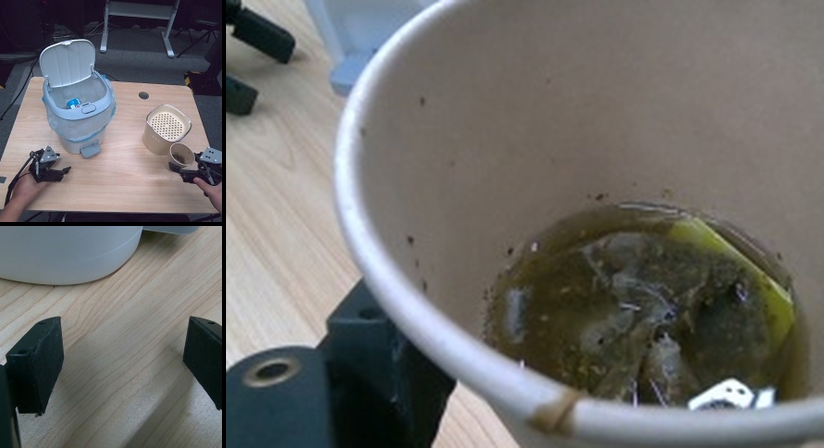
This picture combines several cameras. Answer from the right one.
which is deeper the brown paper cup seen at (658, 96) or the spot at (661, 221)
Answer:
The spot at (661, 221)
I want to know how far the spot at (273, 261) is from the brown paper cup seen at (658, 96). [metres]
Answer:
0.236 metres
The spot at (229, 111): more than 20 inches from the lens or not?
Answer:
Nope
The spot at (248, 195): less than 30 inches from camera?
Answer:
Yep
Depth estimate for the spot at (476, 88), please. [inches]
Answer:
3.7 inches
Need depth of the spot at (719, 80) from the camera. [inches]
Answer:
4.1 inches
